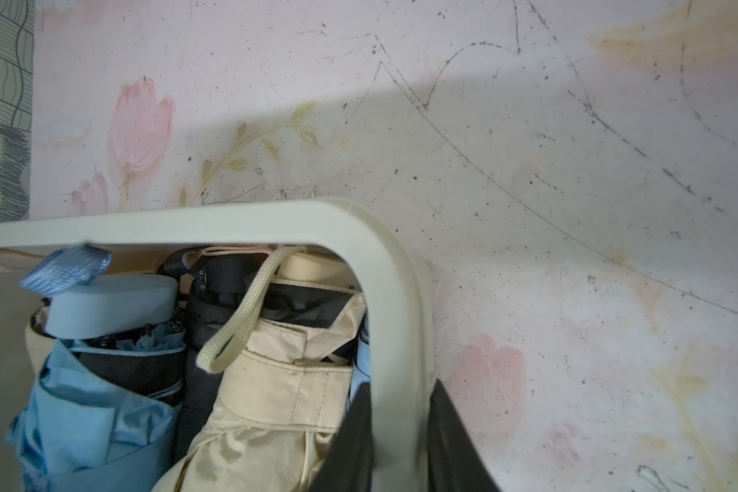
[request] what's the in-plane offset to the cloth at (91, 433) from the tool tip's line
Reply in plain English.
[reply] Relative to where the gripper currently aims, the cloth at (91, 433) lies 0.144 m left and 0.049 m down.
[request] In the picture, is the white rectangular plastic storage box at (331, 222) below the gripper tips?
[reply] No.
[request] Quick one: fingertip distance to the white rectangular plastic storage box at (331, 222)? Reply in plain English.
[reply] Measured at the fingertips, my distance to the white rectangular plastic storage box is 0.060 m.
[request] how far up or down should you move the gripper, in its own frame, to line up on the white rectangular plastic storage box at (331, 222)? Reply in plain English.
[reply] In the gripper's own frame, the vertical correction needed to align with the white rectangular plastic storage box at (331, 222) is 0.057 m up.
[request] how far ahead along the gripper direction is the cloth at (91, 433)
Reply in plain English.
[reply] The remaining forward travel before the fingers are even with the cloth at (91, 433) is 0.015 m.
